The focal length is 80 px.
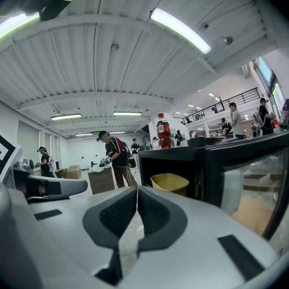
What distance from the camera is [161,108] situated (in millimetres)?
3723

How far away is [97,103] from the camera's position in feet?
8.338

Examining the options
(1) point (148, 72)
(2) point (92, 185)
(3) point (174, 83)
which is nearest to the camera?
(2) point (92, 185)

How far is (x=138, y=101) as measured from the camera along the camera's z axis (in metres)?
3.010

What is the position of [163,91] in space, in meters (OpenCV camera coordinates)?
(0.652, -1.798, 2.628)

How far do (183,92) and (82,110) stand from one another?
3.797 m

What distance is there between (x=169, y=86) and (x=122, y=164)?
2692 mm

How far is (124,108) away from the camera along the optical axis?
3.310m

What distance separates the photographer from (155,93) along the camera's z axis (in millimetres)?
2719

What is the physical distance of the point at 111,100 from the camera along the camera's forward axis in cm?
260.8

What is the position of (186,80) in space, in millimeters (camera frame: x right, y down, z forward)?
(1304, -1918, 2097)

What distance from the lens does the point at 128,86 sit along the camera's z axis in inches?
83.98

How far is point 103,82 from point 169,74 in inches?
68.39

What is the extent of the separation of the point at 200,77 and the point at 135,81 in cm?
194.2

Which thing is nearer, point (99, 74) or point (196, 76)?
point (99, 74)

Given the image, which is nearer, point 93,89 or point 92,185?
point 92,185

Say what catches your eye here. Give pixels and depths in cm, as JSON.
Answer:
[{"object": "red bottle", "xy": [163, 131], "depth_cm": 36.2}]

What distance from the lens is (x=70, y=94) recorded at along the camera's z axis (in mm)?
1642
